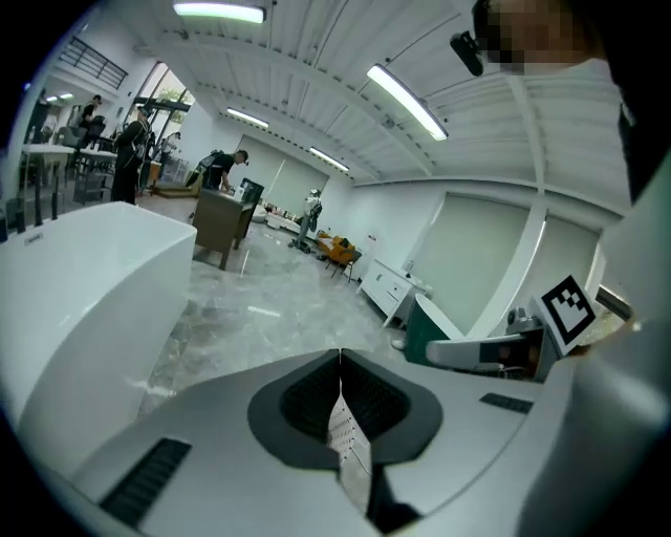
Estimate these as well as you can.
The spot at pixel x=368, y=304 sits 2.74 metres from the camera.
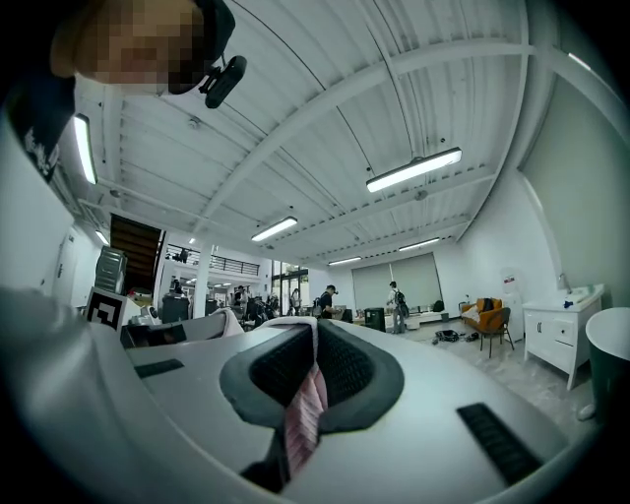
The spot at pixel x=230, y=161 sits 1.59 metres from the camera.
